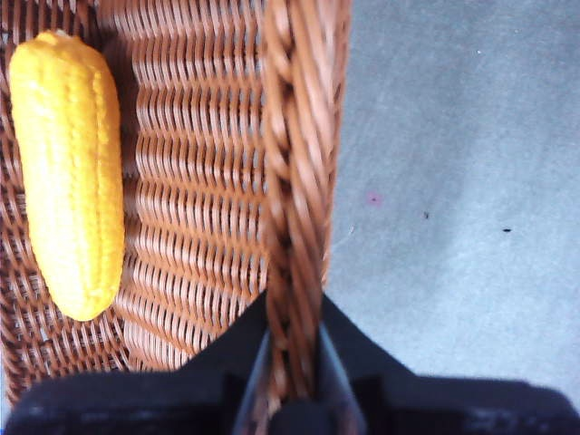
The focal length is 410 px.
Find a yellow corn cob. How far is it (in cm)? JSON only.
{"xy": [65, 104], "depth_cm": 17.9}
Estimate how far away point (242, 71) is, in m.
0.16
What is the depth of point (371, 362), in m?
0.09
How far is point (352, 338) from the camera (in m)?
0.09
